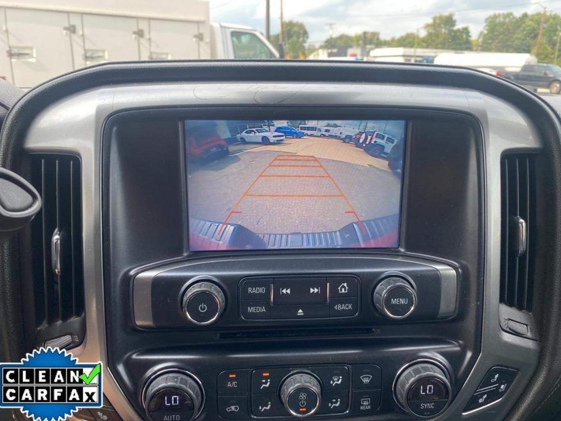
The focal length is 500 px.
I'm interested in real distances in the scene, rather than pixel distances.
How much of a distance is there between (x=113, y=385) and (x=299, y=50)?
8.09 m

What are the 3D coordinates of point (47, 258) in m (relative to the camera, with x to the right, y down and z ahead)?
(-0.75, 0.16, 1.62)

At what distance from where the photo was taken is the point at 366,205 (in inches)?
66.9

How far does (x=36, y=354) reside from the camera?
164 cm

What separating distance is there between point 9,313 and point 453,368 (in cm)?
149

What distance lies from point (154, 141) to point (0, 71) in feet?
22.8

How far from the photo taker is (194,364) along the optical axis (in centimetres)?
164

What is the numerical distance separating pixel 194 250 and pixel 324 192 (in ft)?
1.56

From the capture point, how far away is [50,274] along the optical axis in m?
1.63

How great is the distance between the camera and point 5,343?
1.64 m

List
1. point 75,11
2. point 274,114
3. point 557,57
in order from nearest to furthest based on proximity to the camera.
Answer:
point 274,114 → point 557,57 → point 75,11

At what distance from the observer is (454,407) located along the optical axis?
5.74 feet

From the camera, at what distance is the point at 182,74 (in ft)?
5.12

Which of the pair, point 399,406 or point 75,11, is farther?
point 75,11

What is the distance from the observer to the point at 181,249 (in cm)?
165

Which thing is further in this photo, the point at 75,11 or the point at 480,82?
the point at 75,11

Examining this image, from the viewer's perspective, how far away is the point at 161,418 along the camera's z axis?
1.61 meters

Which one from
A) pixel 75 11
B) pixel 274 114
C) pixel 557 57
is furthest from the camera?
pixel 75 11

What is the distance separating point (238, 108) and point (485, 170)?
82 cm

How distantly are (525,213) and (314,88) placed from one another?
845 mm

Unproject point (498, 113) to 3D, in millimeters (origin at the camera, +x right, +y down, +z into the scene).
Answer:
(706, -313, 1627)

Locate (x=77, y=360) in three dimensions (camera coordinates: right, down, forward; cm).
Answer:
(-65, 48, 160)
